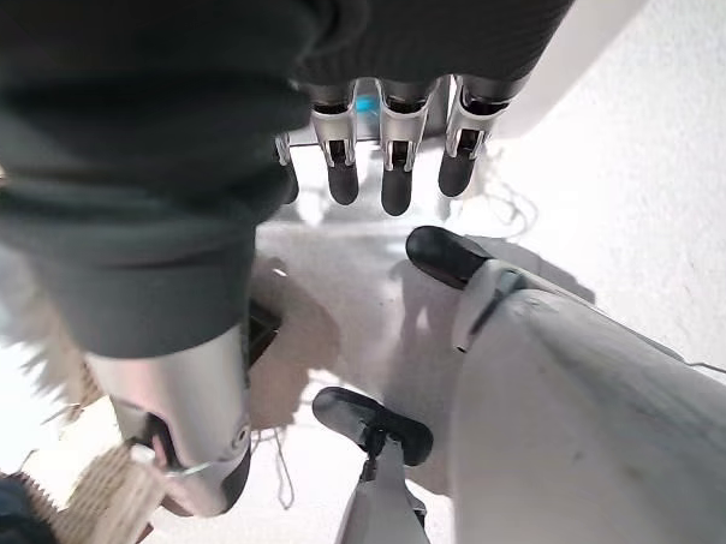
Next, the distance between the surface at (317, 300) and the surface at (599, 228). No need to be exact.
17 in.
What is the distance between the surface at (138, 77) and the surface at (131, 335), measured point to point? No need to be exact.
2 in.
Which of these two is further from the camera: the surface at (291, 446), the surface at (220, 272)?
The surface at (291, 446).
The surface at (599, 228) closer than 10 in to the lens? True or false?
False.
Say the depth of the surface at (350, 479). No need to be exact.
25 in.
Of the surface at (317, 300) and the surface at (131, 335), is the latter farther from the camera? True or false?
False.
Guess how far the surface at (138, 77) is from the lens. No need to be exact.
2 in.
